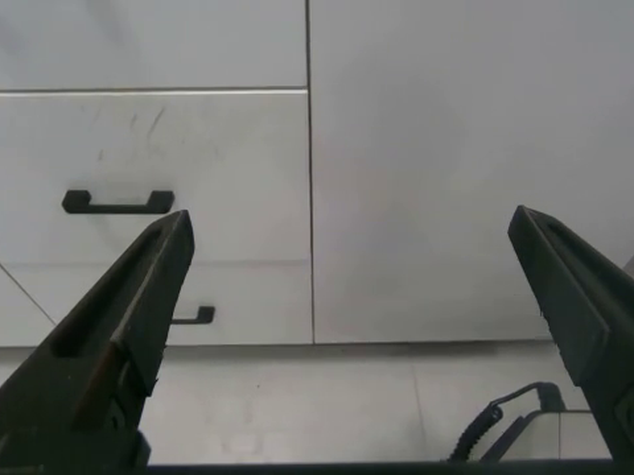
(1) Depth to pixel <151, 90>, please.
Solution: It's roughly 34.1 centimetres from the lens.
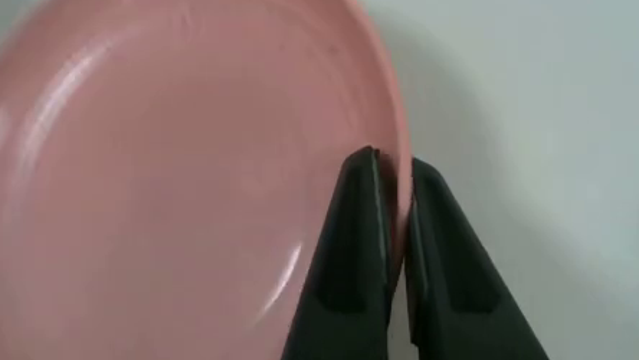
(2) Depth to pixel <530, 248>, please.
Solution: It's roughly 16.5 centimetres from the lens.
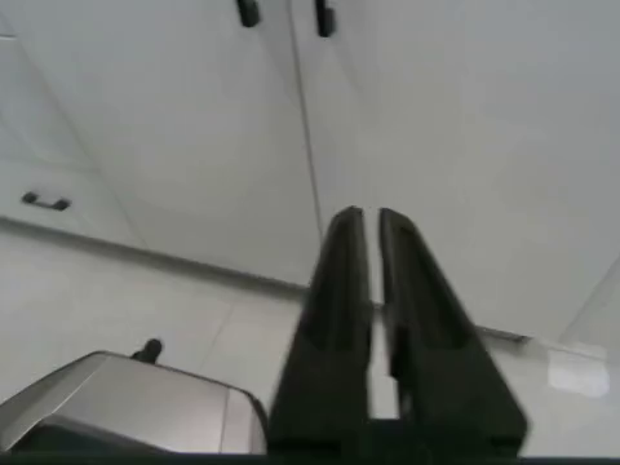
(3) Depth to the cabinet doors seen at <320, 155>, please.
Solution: It's roughly 55.4 centimetres from the lens.
